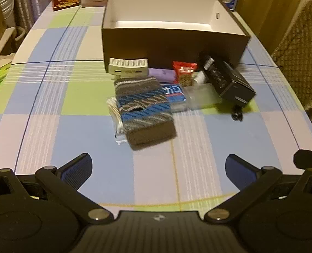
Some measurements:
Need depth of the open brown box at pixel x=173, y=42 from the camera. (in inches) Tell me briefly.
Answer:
About 16.1 inches from the camera.
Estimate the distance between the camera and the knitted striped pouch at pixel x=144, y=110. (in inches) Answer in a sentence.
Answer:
It's about 14.0 inches away.
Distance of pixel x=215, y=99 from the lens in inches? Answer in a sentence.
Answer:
It's roughly 16.4 inches from the lens.
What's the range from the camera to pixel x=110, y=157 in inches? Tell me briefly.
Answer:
Somewhere near 13.5 inches.
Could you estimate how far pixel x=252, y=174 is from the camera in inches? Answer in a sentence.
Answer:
The depth is 3.9 inches.
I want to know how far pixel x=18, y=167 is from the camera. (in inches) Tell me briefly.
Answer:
Depth: 12.0 inches.
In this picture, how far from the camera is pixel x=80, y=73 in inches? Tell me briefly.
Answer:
Estimated at 17.7 inches.
